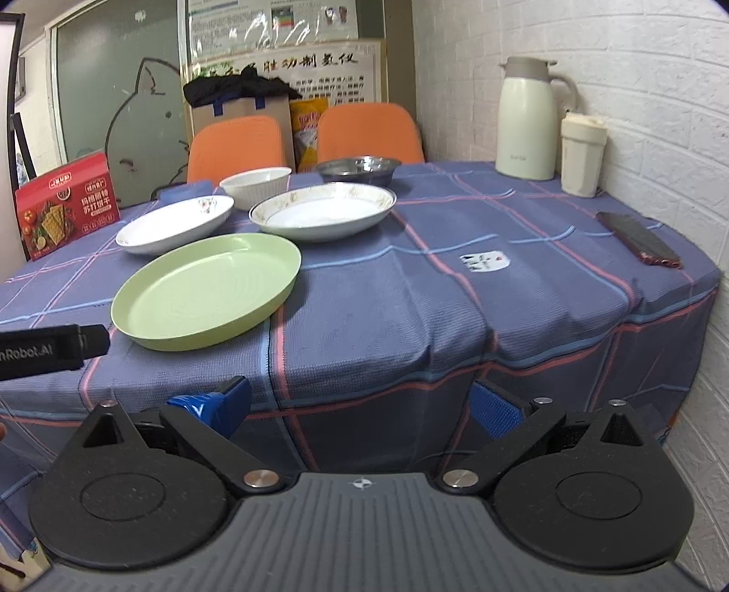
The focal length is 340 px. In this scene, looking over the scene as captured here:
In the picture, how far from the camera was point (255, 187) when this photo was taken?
44.2cm

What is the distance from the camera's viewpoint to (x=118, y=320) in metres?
0.226

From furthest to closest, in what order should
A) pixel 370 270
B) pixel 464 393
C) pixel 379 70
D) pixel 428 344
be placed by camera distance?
pixel 379 70 → pixel 370 270 → pixel 464 393 → pixel 428 344

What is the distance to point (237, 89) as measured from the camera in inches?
43.41

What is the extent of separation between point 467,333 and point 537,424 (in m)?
0.144

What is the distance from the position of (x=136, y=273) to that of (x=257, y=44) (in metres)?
1.430

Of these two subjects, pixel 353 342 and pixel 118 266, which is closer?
pixel 353 342

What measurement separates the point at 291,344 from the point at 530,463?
181 millimetres

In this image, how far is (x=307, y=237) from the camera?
33.2cm

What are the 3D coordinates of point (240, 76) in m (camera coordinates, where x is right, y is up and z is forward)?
(-0.526, 0.934, 1.139)

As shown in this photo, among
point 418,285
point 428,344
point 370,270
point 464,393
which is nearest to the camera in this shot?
point 428,344

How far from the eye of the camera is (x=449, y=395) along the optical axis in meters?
0.232

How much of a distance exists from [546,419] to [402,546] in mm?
55

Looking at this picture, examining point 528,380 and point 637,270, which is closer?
point 528,380

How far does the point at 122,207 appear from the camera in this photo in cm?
142.6

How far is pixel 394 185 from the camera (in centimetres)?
55.0

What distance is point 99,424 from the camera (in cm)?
6.3

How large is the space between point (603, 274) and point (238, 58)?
160.1 cm

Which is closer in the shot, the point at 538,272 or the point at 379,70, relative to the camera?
the point at 538,272

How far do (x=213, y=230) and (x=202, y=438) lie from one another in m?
0.370

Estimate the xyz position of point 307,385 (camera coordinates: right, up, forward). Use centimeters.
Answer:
(-3.6, -5.4, 20.2)

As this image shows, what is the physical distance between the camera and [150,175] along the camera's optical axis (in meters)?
1.391

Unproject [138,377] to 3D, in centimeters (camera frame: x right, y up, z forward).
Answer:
(-15.7, -5.5, 19.2)
